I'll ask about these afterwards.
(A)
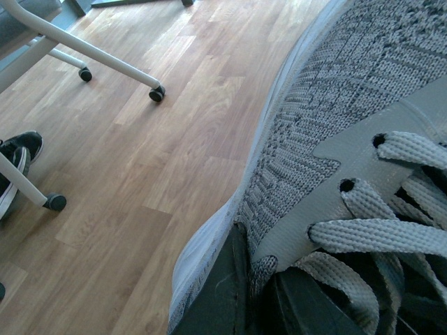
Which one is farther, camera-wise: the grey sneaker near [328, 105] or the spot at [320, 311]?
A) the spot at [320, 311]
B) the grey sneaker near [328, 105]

B)

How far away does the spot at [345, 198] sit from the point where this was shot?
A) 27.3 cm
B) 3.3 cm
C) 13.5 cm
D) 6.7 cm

D)

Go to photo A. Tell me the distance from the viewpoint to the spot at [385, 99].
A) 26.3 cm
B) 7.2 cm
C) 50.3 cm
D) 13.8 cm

B)

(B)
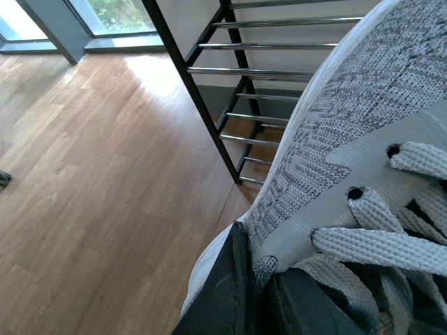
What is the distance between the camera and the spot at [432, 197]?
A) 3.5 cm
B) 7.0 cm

B)

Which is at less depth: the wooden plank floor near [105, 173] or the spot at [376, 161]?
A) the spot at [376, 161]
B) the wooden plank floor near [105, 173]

A)

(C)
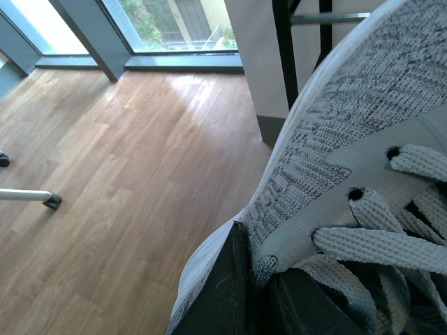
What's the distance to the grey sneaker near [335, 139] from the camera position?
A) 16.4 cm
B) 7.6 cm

B)

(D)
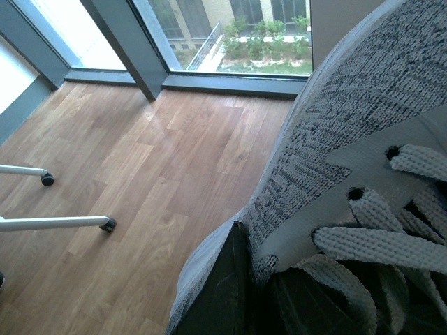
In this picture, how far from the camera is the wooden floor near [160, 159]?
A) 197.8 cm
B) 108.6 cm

B)

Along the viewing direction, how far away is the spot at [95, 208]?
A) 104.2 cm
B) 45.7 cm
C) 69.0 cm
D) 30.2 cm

A)

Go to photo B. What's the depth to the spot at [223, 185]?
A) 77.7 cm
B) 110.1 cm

A)

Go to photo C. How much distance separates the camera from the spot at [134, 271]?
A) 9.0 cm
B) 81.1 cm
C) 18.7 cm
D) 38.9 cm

B)

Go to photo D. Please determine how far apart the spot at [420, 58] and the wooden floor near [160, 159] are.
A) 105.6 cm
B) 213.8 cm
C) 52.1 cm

A)

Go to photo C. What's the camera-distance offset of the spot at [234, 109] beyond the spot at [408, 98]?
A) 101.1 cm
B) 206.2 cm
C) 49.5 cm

A)

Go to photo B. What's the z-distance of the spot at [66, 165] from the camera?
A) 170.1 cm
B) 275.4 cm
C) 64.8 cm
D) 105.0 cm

D)

